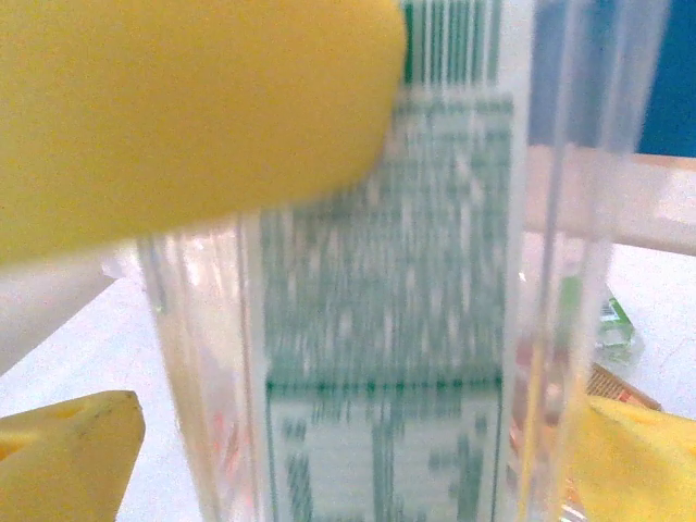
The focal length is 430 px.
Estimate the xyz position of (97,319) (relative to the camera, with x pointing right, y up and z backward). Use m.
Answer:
(-0.383, -0.090, -0.654)

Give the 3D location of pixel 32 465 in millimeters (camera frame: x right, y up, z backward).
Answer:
(-47, -31, -63)

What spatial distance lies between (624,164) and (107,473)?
576mm

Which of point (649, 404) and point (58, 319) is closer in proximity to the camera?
point (649, 404)

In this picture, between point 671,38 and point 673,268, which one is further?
point 673,268

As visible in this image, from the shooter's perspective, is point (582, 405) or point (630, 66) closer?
point (582, 405)

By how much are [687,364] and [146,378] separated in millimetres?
607

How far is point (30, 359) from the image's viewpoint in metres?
0.618

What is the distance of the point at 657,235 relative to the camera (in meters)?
0.530

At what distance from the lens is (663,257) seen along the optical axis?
1.710ft

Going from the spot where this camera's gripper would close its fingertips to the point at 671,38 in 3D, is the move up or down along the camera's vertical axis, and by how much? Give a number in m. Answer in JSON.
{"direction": "up", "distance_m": 0.244}

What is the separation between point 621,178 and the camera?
1.664 feet

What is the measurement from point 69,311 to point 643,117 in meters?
0.865

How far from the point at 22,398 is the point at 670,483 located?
2.320 feet

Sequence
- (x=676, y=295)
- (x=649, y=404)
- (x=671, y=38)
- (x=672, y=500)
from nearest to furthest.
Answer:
(x=672, y=500) < (x=649, y=404) < (x=671, y=38) < (x=676, y=295)

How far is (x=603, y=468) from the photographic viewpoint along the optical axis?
0.080m

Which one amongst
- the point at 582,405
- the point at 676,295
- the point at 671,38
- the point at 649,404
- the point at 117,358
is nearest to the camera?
the point at 582,405

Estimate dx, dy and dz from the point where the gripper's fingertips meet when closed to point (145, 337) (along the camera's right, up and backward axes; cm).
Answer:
(-28.4, -7.4, -50.6)

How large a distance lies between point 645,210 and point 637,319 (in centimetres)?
14.3

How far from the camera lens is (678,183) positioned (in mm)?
479

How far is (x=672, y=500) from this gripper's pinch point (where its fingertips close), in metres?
0.057

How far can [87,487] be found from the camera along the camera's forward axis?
0.077 meters

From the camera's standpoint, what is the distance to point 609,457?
0.079m

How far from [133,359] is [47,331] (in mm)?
235

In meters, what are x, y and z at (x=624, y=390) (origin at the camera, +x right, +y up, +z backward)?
(0.231, -0.108, -0.351)

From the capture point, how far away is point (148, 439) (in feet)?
1.559

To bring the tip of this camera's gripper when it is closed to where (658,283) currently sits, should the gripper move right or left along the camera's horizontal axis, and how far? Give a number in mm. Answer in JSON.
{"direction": "right", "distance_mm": 364}
